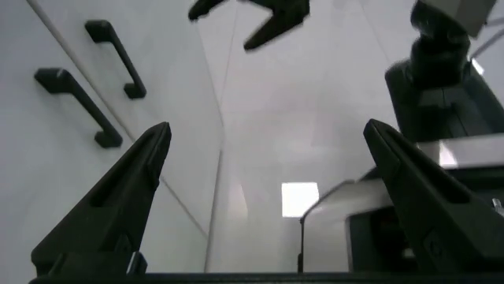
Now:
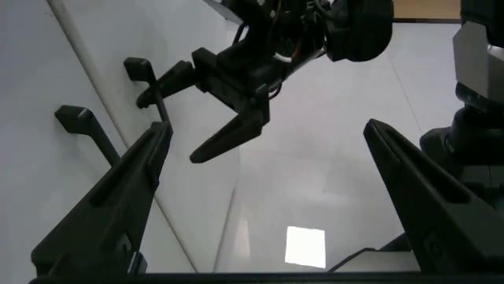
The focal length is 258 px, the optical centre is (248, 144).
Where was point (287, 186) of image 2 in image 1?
[277, 146]
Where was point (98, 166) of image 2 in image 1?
[86, 128]
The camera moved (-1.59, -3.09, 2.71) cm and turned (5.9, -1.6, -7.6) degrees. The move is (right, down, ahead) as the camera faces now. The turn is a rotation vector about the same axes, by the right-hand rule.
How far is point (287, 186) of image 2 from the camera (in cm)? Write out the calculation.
Match in image 1: (277, 146)
Lens distortion: small
With the camera's turn undone = (277, 146) rotated by (-5.9, 1.6, 7.6) degrees = (282, 177)
Parallax in y = 177 − 186 = -9 px, too small to triangulate
Depth by eye ≈ 93.0 cm
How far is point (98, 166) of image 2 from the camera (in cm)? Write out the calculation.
Match in image 1: (86, 128)
Lens distortion: small
With the camera's turn undone = (86, 128) rotated by (-5.9, 1.6, 7.6) degrees = (98, 134)
Parallax in y = 134 − 166 = -32 px
Pixels from centre = 134 − 144 = -10 px
Depth = (focal length × move down − pixels from centre × move ahead) / parallax = (258 × (-3.09) − (-10) × 2.71) / (-32) = (-797.22 − (-27.1)) / (-32) = -770.12 / (-32) = 24.1 cm
